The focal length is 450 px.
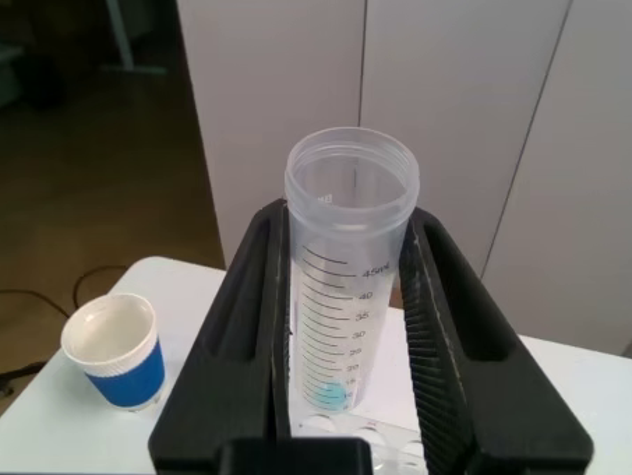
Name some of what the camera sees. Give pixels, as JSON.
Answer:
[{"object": "slim clear graduated test tube", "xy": [352, 308]}]

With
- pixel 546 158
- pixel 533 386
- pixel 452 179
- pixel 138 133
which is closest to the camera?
pixel 533 386

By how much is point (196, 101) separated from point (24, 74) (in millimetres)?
2350

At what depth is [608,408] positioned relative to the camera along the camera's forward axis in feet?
1.372

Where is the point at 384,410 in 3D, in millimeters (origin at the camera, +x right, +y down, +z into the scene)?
(63, 159, 418)

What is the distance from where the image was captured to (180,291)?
53.5 centimetres

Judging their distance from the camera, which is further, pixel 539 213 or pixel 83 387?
pixel 539 213

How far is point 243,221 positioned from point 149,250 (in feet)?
2.153

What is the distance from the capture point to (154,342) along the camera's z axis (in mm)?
387

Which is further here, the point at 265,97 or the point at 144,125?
the point at 144,125

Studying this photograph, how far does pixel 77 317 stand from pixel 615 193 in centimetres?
99.3

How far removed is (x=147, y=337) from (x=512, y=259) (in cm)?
108.0

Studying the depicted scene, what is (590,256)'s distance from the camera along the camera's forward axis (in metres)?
1.027

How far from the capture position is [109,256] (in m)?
1.727

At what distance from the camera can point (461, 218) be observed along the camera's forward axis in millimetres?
1267

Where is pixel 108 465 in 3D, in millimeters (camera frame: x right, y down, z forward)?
(-178, 195, 377)

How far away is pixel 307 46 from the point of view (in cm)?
99.5

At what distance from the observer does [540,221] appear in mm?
1107
